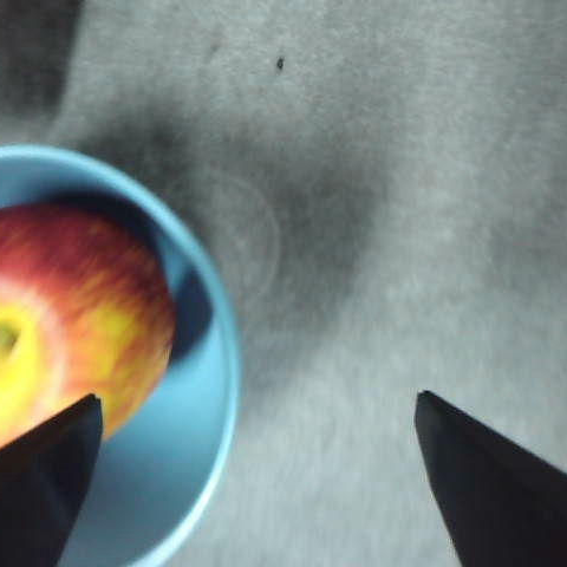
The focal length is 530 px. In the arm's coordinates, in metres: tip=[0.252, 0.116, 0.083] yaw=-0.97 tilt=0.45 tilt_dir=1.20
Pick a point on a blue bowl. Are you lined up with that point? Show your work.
Blue bowl: at (160, 467)
Going straight down, the gripper lands at: (306, 366)
Error right in the image ≈ -0.041 m
Error up in the image ≈ -0.030 m
Image right, in the arm's axes = (cos(yaw), sin(yaw)) = (cos(-0.97), sin(-0.97)) = (0.565, -0.825)
Image up, in the arm's axes = (-sin(yaw), cos(yaw)) = (0.825, 0.565)
Move = error right × image right + error up × image up = -0.041 × (0.565, -0.825) + (-0.030) × (0.825, 0.565) = (-0.048, 0.017) m
New position = tip + move = (0.252, 0.116) + (-0.048, 0.017) = (0.204, 0.133) m
Length of the move = √((-0.048)² + 0.017²) = 0.051 m
Lined up (within 0.02 m)? 0.051 ≥ 0.02, so no
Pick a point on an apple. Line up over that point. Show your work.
Apple: at (24, 310)
Going straight down, the gripper lands at: (306, 366)
Error right in the image ≈ -0.058 m
Error up in the image ≈ 0.022 m
Image right, in the arm's axes = (cos(yaw), sin(yaw)) = (cos(-0.97), sin(-0.97)) = (0.565, -0.825)
Image up, in the arm's axes = (-sin(yaw), cos(yaw)) = (0.825, 0.565)
Move = error right × image right + error up × image up = -0.058 × (0.565, -0.825) + 0.022 × (0.825, 0.565) = (-0.015, 0.060) m
New position = tip + move = (0.252, 0.116) + (-0.015, 0.060) = (0.237, 0.176) m
Length of the move = √((-0.015)² + 0.060²) = 0.062 m
Lined up before moving (within 0.02 m)? 0.062 ≥ 0.02, so no
